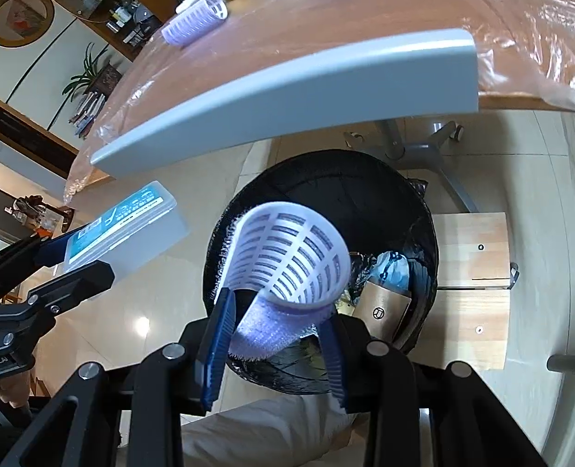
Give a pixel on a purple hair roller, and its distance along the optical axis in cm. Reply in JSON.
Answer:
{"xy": [289, 265], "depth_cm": 10.6}

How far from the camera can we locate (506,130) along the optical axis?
2.560 ft

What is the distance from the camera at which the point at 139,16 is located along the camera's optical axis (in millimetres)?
1311

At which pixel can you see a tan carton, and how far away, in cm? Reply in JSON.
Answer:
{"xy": [381, 311], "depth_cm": 30.0}

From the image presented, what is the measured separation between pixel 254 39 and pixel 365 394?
0.231 metres

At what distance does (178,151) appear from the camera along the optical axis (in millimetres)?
182

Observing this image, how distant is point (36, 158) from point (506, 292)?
12.315 ft

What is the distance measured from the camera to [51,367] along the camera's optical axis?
6.110 ft

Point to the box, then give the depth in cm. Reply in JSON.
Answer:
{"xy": [122, 232], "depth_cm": 13.7}

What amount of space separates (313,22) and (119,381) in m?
0.216

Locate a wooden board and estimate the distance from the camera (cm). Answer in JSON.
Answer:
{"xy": [474, 282], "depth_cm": 37.3}

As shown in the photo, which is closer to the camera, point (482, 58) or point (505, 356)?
point (482, 58)

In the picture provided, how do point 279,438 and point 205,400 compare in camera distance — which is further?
point 279,438

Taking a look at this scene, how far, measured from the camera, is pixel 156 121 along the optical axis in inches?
6.35

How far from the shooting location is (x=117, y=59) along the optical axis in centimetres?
154.7

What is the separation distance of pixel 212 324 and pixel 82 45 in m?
2.243

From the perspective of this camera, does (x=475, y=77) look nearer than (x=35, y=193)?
Yes

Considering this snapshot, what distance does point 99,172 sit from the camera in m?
0.267

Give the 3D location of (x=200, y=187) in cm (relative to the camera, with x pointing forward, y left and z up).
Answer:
(135.2, 43.0, 22.6)

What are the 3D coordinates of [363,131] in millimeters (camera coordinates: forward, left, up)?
(1040, -299, 396)

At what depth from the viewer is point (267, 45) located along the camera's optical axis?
16.7 cm
